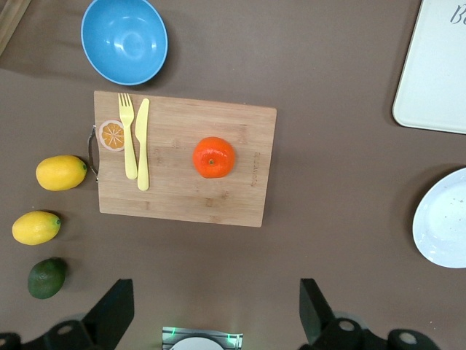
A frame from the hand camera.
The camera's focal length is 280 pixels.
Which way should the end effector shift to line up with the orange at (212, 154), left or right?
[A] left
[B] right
A
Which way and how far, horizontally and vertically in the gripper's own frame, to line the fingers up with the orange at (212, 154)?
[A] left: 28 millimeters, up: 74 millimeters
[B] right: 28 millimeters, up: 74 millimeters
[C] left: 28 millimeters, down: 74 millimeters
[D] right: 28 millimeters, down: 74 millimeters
A
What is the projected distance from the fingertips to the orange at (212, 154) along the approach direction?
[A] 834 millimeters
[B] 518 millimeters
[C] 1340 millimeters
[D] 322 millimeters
D
